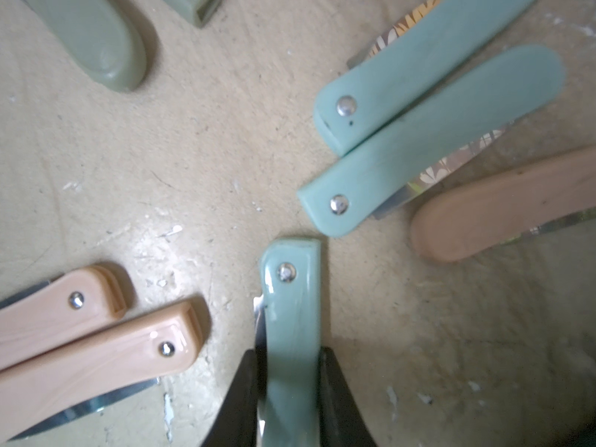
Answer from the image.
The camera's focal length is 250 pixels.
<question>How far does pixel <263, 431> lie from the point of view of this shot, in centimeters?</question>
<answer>8.8</answer>
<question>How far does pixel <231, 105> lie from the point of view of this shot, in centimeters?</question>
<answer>9.2</answer>
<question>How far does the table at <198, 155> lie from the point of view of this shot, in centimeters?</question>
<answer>9.2</answer>
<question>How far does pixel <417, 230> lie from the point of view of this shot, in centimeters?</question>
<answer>9.6</answer>
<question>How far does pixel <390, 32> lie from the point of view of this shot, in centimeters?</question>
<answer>9.1</answer>
